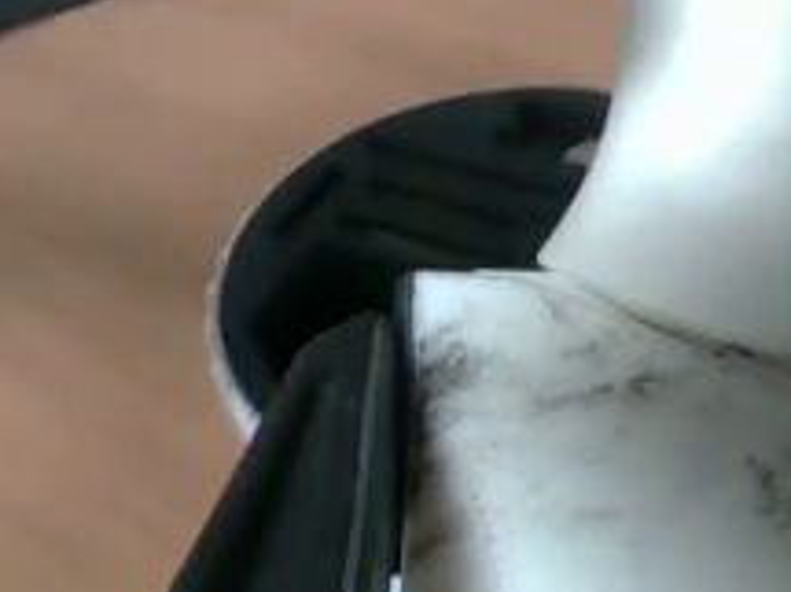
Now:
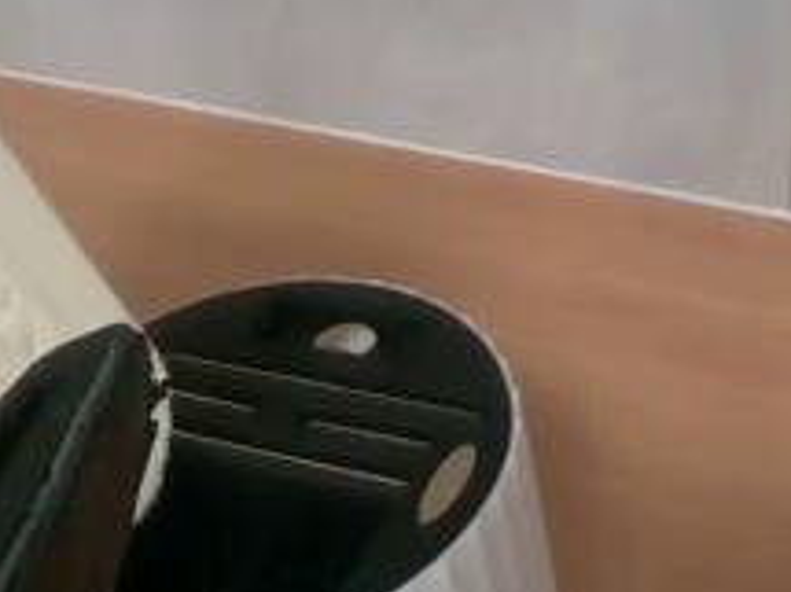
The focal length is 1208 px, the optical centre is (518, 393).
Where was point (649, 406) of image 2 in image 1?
out of view
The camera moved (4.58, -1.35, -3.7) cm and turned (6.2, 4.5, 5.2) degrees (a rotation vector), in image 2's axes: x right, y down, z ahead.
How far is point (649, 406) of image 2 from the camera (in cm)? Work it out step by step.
Match in image 1: out of view, so can't triangulate
Estimated depth ≈ 63.6 cm
